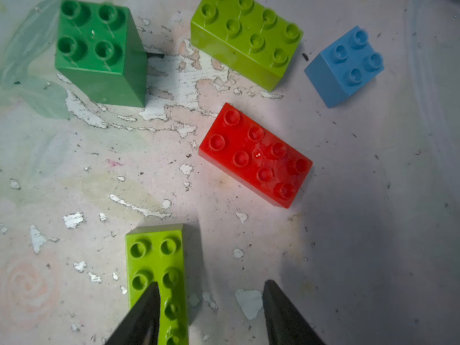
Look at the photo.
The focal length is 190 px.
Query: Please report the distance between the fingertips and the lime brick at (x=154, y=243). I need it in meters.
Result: 0.038
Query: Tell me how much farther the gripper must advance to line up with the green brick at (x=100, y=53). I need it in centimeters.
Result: 4.6
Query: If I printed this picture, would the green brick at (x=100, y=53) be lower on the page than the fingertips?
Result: no
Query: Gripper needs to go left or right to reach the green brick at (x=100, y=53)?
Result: left
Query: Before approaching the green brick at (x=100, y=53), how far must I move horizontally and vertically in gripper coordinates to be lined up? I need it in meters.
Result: left 0.053, then up 0.096
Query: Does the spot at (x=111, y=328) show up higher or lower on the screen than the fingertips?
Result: lower
